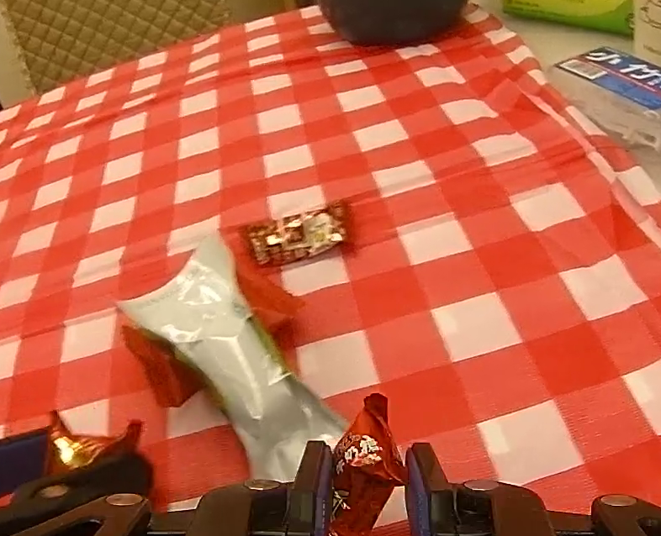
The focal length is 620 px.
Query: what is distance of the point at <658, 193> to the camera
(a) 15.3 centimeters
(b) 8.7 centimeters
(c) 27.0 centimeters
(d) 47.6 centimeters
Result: (c) 27.0 centimeters
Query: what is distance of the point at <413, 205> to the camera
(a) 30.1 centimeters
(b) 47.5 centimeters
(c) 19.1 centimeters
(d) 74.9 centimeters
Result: (a) 30.1 centimeters
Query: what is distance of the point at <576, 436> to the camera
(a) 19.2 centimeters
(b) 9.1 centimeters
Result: (a) 19.2 centimeters
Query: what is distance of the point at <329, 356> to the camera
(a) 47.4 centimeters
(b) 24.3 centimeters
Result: (b) 24.3 centimeters
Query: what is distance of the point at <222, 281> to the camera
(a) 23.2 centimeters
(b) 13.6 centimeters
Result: (a) 23.2 centimeters
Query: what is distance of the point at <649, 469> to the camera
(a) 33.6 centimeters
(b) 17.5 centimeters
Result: (b) 17.5 centimeters
